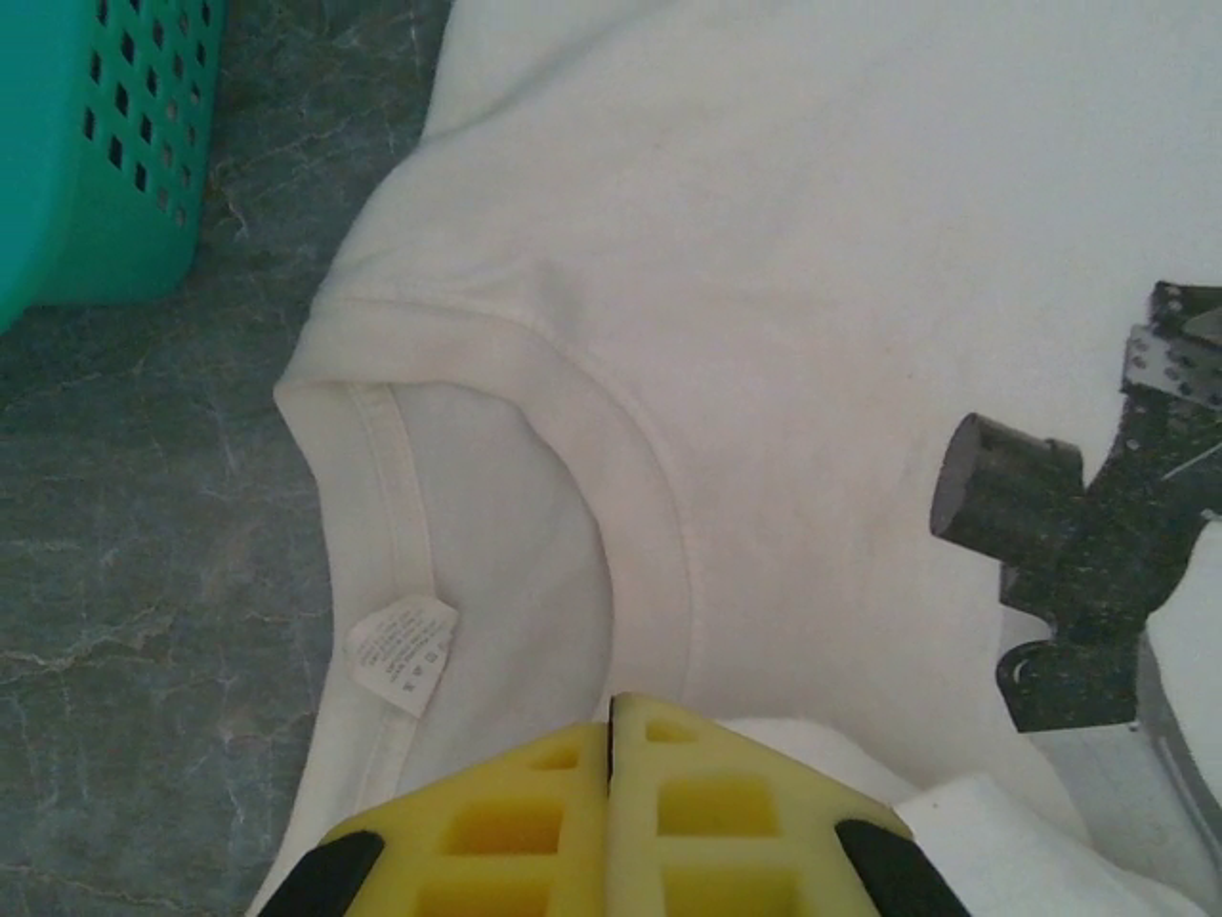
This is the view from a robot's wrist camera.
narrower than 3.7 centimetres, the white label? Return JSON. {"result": true}
